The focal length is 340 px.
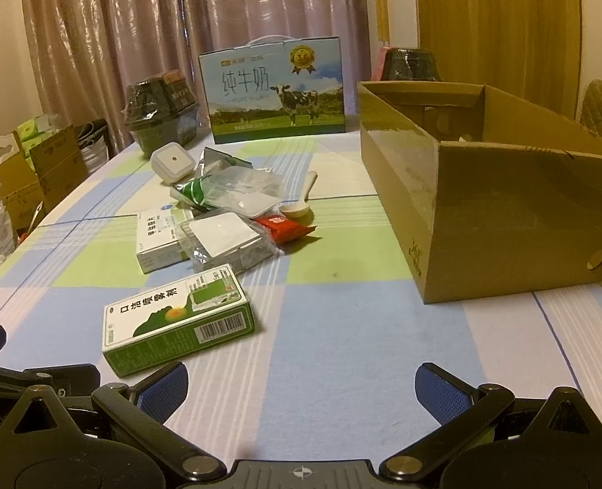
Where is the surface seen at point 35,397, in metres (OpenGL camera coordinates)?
(-0.070, -0.038, -0.064)

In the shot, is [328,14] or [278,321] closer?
[278,321]

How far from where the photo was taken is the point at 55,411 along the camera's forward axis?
0.06m

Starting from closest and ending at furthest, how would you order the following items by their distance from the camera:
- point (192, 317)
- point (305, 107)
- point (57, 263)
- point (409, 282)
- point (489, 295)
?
point (192, 317) → point (489, 295) → point (409, 282) → point (57, 263) → point (305, 107)

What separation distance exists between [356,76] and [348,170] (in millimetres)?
1175

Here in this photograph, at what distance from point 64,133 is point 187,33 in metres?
0.71

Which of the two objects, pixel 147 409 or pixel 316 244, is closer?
pixel 147 409

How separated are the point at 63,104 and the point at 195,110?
58.17 inches

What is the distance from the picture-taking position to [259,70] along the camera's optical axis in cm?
60.8

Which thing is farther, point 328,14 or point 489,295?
point 328,14

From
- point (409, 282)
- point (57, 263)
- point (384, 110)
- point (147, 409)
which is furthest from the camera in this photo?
point (57, 263)

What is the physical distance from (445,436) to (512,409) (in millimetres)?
29

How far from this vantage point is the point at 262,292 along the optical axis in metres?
0.29

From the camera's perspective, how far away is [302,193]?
0.45 m

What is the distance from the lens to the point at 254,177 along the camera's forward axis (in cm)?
39.4

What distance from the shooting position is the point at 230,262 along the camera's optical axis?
1.013 ft

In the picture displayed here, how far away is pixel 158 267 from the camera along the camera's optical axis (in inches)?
13.47

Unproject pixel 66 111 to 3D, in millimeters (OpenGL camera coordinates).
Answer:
(-1346, 809, -1565)

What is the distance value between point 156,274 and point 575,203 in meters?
0.39

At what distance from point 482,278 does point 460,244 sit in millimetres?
42

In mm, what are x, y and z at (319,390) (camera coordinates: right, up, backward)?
(12, -92, -205)

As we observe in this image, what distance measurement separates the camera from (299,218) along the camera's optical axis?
15.80 inches

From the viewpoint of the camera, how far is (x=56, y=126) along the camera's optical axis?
124.0cm
